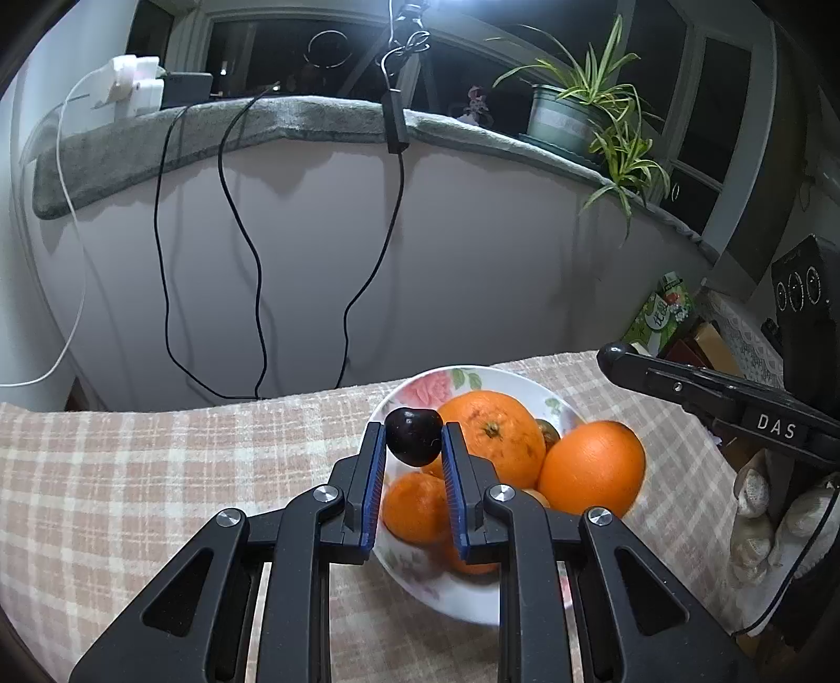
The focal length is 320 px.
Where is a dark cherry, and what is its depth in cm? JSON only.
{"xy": [412, 430], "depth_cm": 11.6}
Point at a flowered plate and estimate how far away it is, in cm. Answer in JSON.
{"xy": [468, 598], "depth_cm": 12.3}
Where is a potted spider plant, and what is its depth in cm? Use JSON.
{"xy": [567, 114], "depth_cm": 35.6}
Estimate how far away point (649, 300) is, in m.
0.668
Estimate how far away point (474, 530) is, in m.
0.070
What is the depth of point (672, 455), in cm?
25.2
